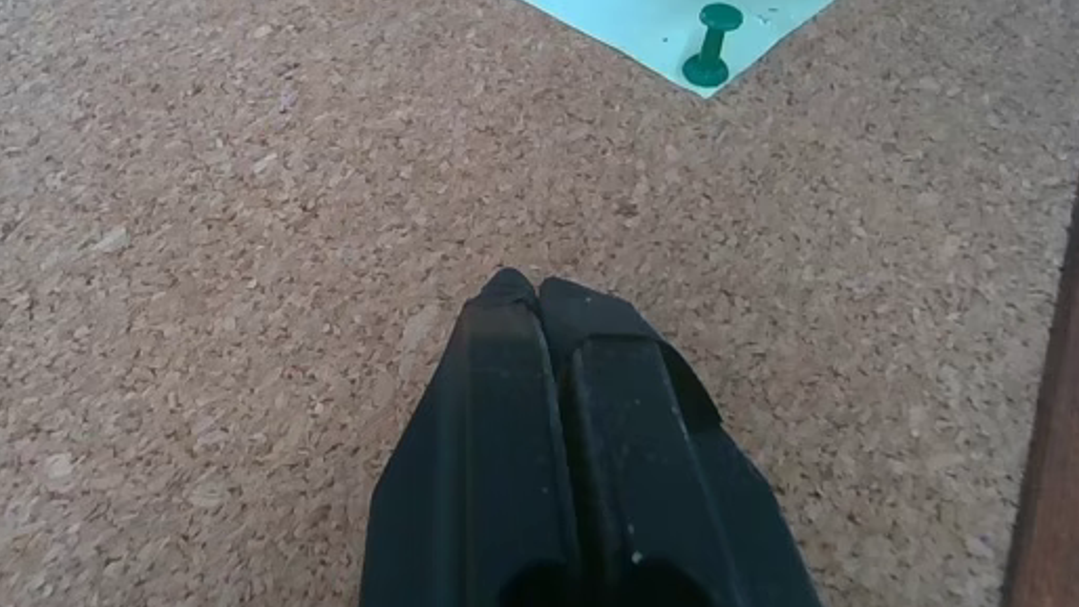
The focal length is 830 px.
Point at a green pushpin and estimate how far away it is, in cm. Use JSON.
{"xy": [706, 72], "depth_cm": 13.5}
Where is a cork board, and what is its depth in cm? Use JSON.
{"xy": [168, 156], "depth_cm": 12.9}
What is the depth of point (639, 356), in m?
0.08
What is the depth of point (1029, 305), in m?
0.10
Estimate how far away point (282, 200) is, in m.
0.12
